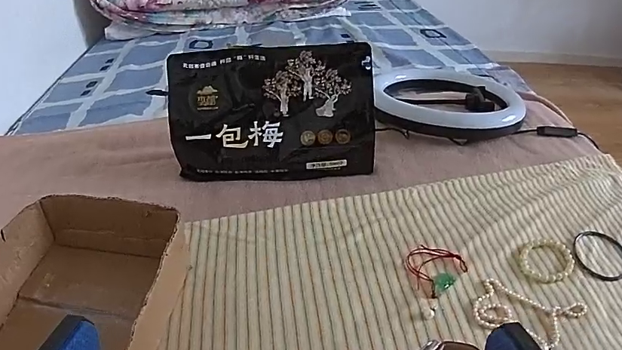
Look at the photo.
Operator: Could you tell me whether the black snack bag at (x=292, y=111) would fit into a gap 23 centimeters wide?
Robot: Yes.
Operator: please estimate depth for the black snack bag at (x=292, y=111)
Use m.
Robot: It's about 0.524 meters away.
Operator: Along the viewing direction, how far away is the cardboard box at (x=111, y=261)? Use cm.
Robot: 42.3 centimeters, roughly.
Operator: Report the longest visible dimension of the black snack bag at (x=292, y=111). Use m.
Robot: Looks like 0.234 meters.
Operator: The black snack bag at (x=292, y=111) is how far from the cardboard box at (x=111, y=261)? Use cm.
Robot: Straight line: 25.6 centimeters.
